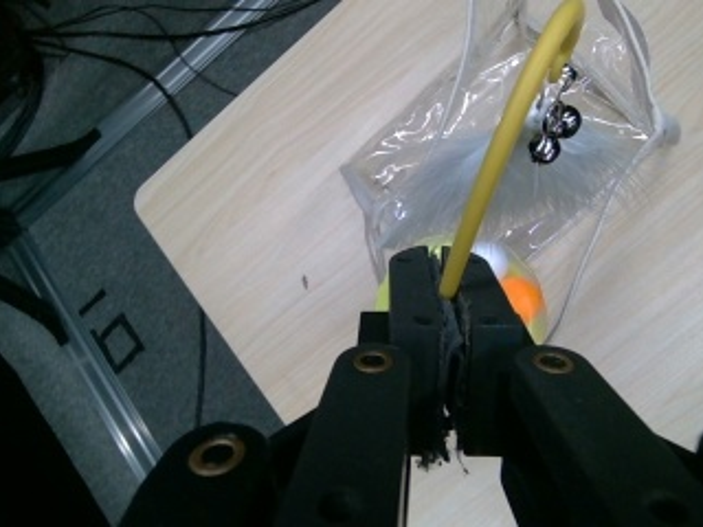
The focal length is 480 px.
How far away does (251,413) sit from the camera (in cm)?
120.3

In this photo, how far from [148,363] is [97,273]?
0.957ft

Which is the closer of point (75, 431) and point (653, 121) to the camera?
point (653, 121)

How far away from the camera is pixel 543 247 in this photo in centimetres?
45.5

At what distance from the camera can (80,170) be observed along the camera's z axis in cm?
139.9

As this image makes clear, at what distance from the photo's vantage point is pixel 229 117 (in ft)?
1.841

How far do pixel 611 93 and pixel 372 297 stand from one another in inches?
12.31

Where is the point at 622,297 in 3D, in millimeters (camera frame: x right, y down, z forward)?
(259, 33, 432)

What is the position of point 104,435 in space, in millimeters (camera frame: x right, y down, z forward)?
(-644, 452, 1303)

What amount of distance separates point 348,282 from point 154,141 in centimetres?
105.1

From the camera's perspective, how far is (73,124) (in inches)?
55.97

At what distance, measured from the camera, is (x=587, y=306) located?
0.440m

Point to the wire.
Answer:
[482,181]

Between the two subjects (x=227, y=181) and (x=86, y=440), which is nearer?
(x=227, y=181)

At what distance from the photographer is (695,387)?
0.410 metres

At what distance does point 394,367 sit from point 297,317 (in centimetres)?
45.2

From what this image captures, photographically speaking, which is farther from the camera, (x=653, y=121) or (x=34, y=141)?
(x=34, y=141)

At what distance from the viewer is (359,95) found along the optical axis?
1.706ft
